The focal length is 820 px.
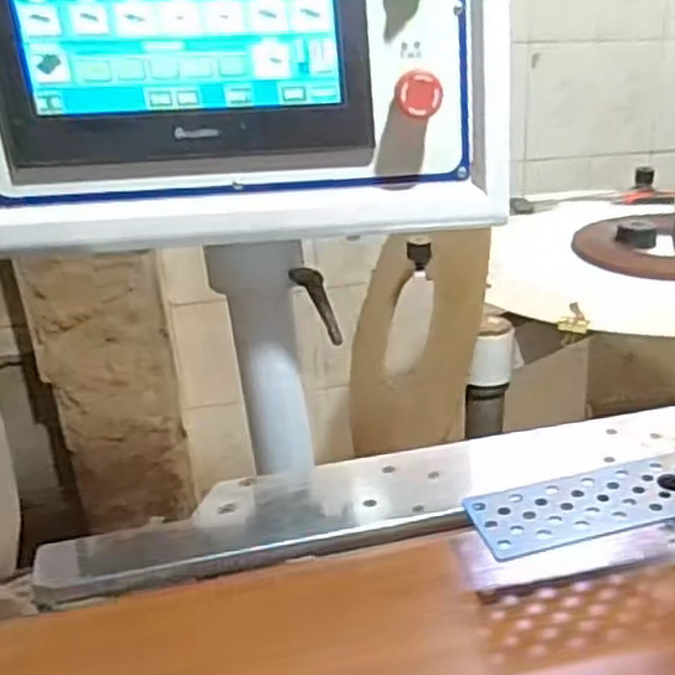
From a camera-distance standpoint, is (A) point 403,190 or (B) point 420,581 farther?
(A) point 403,190

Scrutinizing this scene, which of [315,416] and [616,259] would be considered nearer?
[616,259]

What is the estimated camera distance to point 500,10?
63.5cm

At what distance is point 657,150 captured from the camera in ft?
8.042

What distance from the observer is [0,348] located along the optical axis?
2205 millimetres

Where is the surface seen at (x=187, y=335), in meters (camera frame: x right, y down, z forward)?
(-0.373, 0.004, 2.199)

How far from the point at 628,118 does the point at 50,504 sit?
200.9 centimetres

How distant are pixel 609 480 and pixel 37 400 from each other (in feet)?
6.389

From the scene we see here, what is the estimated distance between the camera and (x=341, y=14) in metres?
0.641

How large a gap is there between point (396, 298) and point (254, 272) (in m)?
0.747

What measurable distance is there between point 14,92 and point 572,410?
235.4cm

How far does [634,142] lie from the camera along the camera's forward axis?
2431 millimetres

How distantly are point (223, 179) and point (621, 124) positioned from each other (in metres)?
2.034

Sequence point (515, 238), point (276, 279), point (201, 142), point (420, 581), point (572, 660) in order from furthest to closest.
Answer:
point (515, 238), point (276, 279), point (201, 142), point (420, 581), point (572, 660)

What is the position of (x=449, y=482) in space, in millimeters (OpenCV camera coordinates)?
(100, 128, 699)

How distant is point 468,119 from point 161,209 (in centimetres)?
25.8

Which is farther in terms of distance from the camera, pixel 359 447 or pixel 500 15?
pixel 359 447

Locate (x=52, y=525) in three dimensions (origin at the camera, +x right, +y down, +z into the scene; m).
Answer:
(-0.781, 0.536, 2.389)

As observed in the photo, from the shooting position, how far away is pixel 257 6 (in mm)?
638

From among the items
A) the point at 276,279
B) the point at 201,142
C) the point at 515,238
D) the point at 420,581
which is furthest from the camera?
the point at 515,238

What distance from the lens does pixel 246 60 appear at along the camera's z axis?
0.649m

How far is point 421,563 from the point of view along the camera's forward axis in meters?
0.613

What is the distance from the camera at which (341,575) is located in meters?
0.612
